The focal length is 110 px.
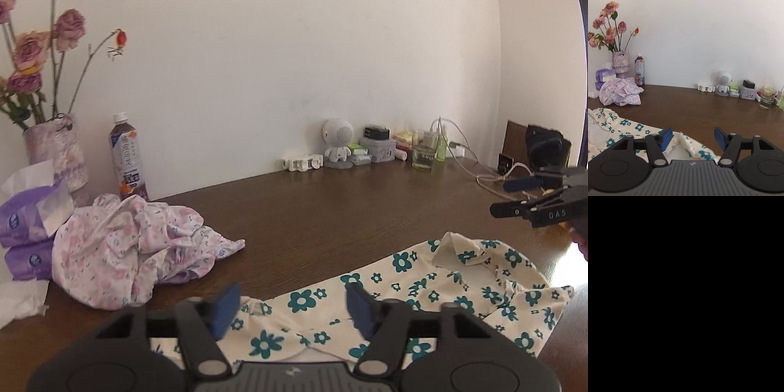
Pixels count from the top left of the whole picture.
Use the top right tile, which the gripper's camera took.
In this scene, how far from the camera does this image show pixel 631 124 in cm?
32.6

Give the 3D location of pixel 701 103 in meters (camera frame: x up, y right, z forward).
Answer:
(-0.026, 0.071, 0.508)

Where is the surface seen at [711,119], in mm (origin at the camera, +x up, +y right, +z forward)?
(-77, 89, 393)

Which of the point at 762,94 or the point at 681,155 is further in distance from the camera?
the point at 762,94

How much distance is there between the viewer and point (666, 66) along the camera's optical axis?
0.69 m

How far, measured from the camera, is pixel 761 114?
42.5 cm

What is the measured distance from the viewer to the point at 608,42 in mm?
498

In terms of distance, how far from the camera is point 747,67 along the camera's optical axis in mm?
599

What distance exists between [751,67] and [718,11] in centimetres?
40.2

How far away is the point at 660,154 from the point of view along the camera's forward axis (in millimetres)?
63

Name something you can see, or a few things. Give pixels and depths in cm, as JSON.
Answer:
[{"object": "vase", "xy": [621, 62], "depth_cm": 62.4}]

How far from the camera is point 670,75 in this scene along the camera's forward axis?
70.8 cm

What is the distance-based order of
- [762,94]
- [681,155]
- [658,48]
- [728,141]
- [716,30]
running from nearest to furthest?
[728,141] → [681,155] → [762,94] → [716,30] → [658,48]

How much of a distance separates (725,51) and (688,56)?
0.711 ft

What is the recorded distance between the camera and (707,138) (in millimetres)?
301

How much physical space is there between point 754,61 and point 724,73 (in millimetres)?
227

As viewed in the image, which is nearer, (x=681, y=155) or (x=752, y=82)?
(x=681, y=155)

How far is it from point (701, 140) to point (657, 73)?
1.824 ft
